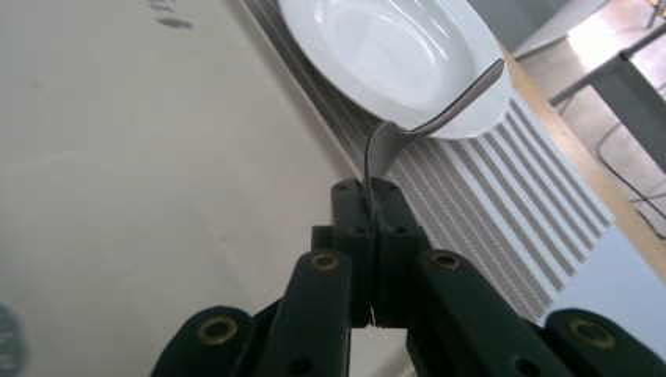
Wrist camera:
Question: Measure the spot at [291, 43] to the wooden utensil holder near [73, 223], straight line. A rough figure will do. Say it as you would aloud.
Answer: wooden utensil holder not found

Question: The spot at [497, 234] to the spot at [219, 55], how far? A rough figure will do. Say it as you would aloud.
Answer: nine inches

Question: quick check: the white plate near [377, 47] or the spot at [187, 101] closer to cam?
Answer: the spot at [187, 101]

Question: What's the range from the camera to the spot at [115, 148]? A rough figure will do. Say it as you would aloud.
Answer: seven inches

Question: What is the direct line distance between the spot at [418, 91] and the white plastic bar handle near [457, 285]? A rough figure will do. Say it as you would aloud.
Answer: not in the image

